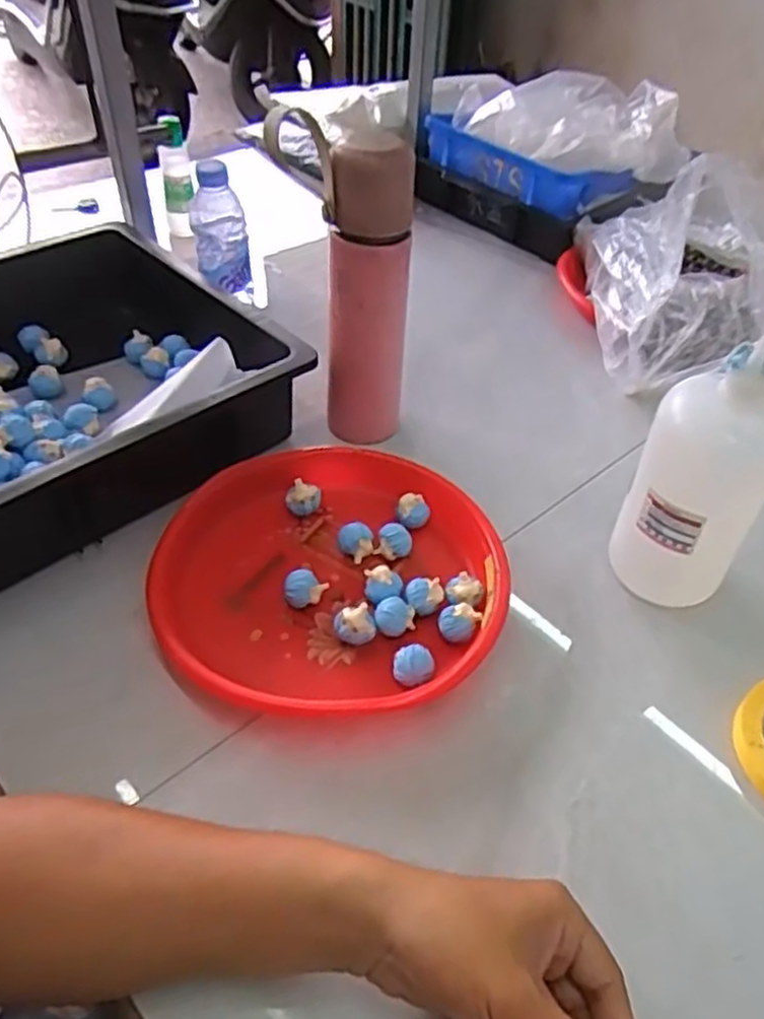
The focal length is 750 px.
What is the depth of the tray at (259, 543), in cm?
56.9
